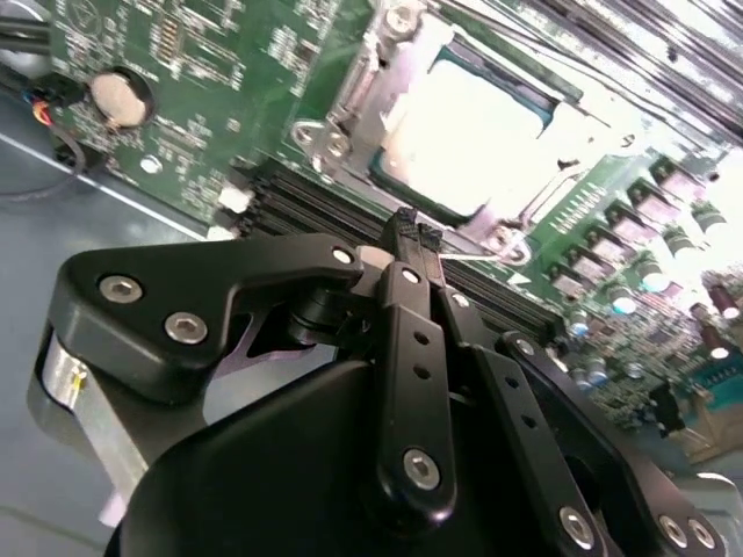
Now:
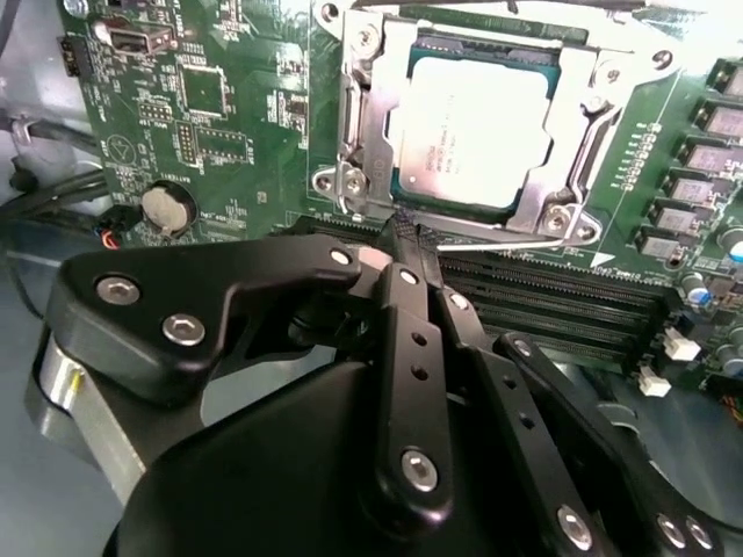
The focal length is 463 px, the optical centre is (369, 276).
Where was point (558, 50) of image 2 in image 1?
[558, 101]
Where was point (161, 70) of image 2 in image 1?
out of view
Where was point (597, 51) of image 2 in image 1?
[585, 114]
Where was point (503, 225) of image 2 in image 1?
[455, 229]
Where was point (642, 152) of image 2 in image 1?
[584, 207]
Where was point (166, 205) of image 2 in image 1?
[122, 97]
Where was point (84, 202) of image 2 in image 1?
[5, 51]
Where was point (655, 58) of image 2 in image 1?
[625, 138]
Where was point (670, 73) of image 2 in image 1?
[630, 154]
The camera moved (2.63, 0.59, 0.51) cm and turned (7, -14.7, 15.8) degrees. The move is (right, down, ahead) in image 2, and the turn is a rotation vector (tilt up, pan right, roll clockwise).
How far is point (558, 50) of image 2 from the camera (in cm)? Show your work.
Match in image 1: (558, 101)
Lens distortion: small
Corrected for the turn = (558, 101) rotated by (-7, 14.7, -15.8) degrees = (645, 79)
Disparity in x = 645 − 558 = 87 px
Pixels from centre = 645 − 369 = 276 px
Depth = (focal length × move right − pixels from centre × move ahead) ÷ disparity = (463 × 2.63 − 276 × 0.51) ÷ 87 = (1217.69 − 140.76) ÷ 87 = 1076.93 ÷ 87 = 12.4 cm
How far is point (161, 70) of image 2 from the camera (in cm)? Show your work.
Match in image 1: out of view, so can't triangulate
Estimated depth ≈ 15.9 cm
